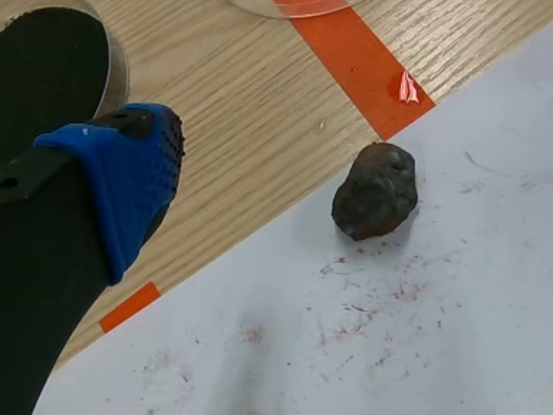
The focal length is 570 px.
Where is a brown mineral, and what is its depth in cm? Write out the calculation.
Position in the image: (374, 190)
Edges: (353, 238), (404, 150)
Span in the image = √((404 - 353)² + (238 - 150)²) = 102 px
Physical span ≈ 2.8 cm
Depth = focal length · physical span / span in the image = 570 · 2.8 / 102 = 15.6 cm
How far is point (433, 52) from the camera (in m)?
0.184
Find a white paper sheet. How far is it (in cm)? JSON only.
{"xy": [450, 378], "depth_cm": 14.5}
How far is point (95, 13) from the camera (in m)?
0.209
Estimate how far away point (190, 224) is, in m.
0.176
